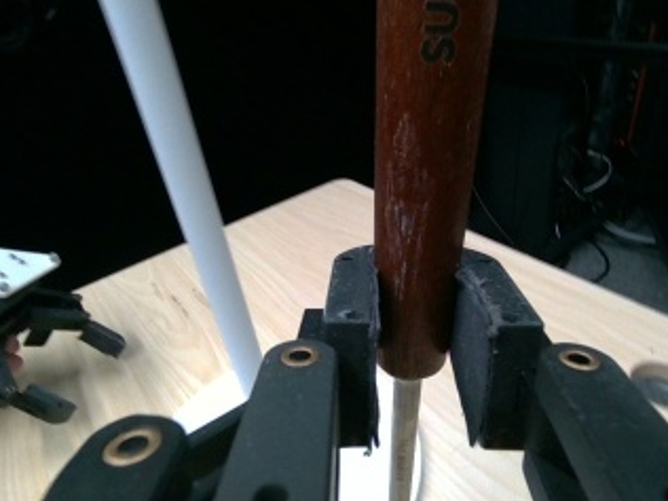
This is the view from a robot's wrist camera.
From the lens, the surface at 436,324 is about 9 cm away.
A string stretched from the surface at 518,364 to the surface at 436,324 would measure 2 cm.
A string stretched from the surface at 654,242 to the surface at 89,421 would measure 171 cm.
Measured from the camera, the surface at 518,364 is 7 cm away.
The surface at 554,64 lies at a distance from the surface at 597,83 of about 44 cm.
